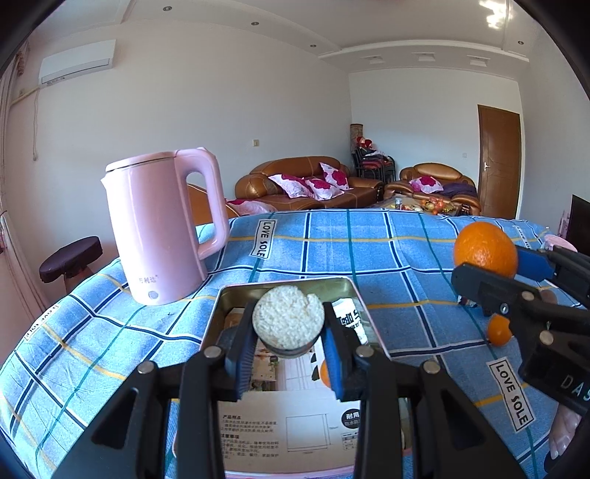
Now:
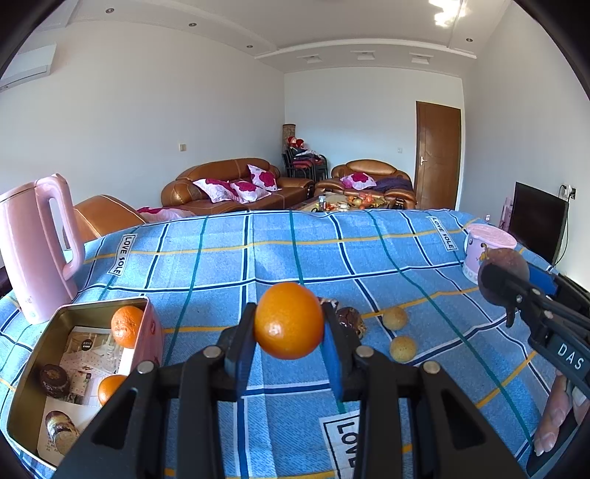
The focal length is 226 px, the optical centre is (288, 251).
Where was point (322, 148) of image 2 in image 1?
[387, 149]
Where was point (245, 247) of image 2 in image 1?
[391, 240]
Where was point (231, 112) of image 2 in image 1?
[300, 111]
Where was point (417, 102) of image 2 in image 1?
[479, 106]
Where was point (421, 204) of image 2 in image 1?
[484, 211]
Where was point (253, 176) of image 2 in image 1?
[325, 174]
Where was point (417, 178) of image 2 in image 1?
[480, 185]
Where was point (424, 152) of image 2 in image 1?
[487, 158]
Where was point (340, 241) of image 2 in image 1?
hidden
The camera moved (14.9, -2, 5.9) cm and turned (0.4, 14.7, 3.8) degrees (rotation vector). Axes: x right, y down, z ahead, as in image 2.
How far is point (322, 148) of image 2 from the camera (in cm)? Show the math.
Same point in image 1: (387, 149)
Lens distortion: too large to triangulate
Depth by eye ≈ 396.6 cm
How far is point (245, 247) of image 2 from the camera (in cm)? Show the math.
Same point in image 1: (391, 240)
Lens distortion: too large to triangulate
Depth by eye ≈ 35.1 cm
